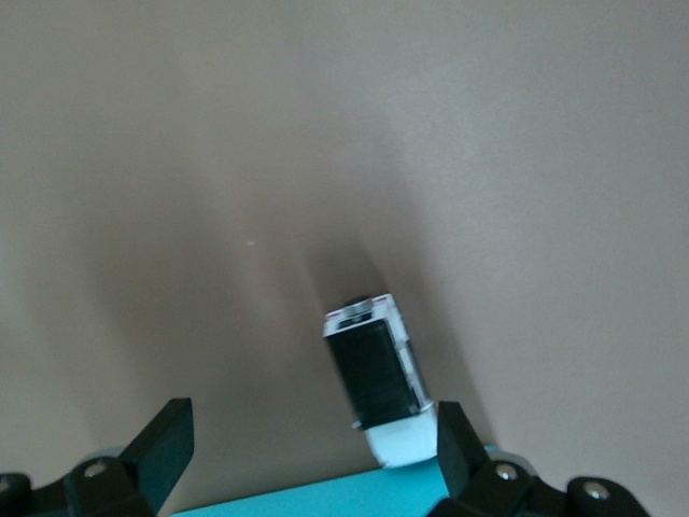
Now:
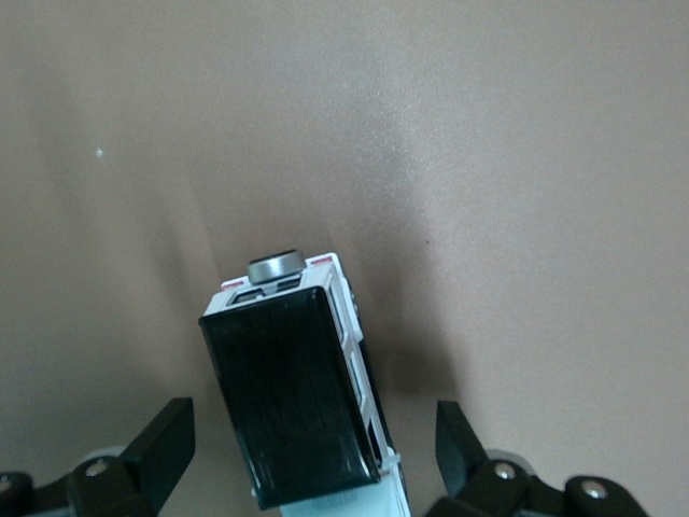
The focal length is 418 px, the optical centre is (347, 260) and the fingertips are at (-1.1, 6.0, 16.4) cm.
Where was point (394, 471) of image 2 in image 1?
[431, 408]
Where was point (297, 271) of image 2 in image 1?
[370, 309]
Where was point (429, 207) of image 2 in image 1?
[437, 251]
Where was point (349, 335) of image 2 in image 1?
[400, 339]
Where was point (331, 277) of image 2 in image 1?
[387, 311]
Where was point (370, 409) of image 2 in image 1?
[415, 375]
